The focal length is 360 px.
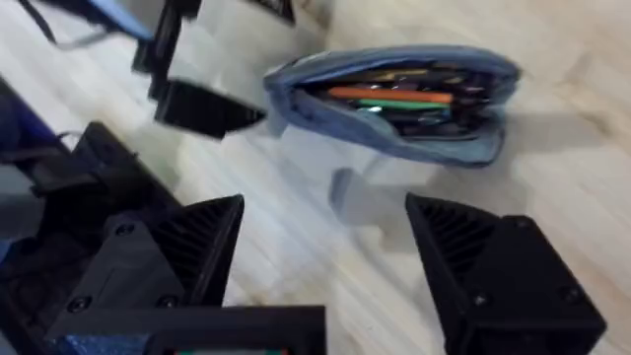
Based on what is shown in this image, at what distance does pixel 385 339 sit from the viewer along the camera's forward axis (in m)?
0.416

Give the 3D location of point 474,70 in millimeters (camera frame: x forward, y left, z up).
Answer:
(315, -135, 89)

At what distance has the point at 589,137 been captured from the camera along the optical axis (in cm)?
33.2

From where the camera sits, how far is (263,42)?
16.32 inches

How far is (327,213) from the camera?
0.417 m

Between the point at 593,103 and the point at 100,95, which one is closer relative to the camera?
the point at 593,103

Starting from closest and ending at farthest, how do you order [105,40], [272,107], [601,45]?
1. [601,45]
2. [272,107]
3. [105,40]

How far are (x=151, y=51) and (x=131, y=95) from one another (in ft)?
0.811

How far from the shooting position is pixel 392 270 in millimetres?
402

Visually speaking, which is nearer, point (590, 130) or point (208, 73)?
point (590, 130)

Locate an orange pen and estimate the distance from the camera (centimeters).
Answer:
[388, 94], 33.4 centimeters

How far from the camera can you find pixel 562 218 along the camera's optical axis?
0.346 meters

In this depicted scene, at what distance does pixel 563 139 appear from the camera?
338 millimetres

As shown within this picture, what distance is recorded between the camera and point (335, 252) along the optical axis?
0.420 m

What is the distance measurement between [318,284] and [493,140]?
25.2 centimetres

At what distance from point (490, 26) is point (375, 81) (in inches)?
4.89

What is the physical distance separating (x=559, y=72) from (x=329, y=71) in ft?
0.702

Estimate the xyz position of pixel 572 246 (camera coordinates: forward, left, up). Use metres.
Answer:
(0.346, -0.243, -0.071)
